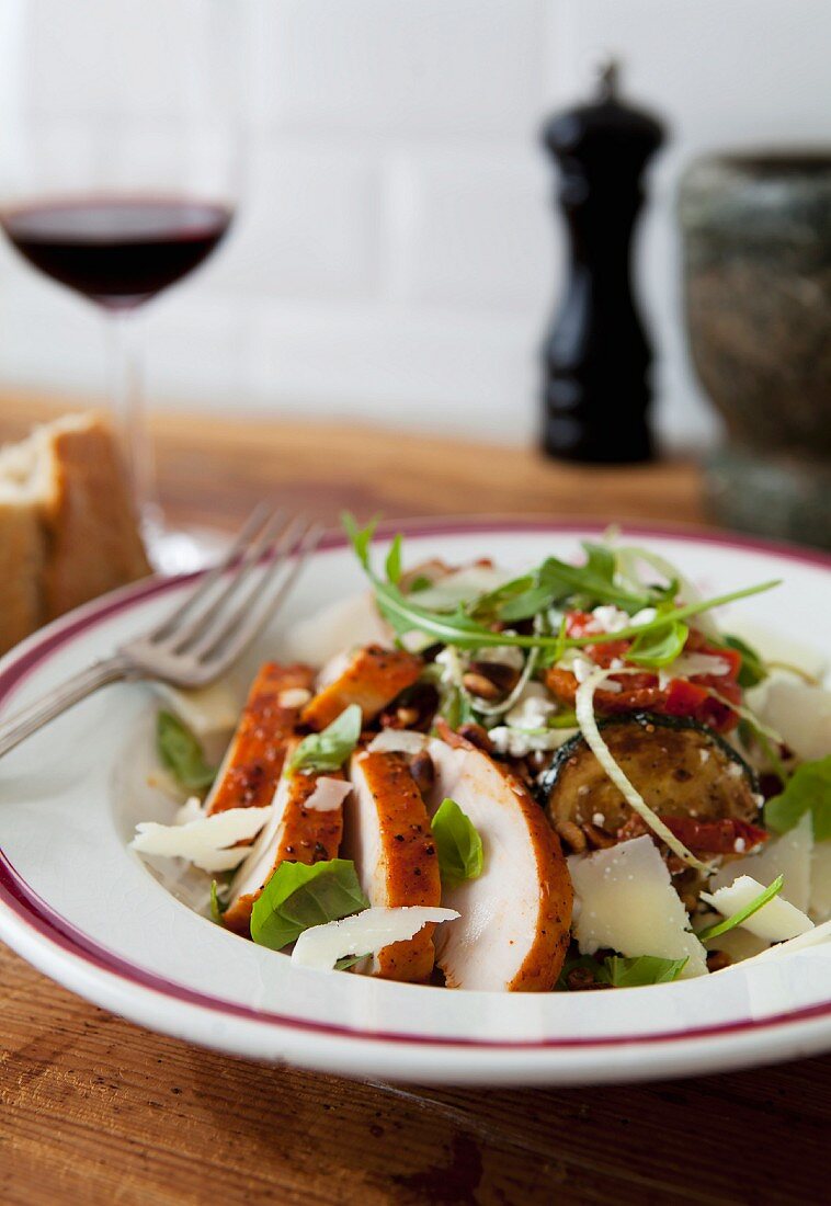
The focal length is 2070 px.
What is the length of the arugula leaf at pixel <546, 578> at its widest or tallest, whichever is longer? approximately 115 mm
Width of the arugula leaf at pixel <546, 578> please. approximately 25 mm
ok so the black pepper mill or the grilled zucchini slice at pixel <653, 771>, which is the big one the black pepper mill
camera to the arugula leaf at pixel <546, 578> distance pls approximately 601 mm
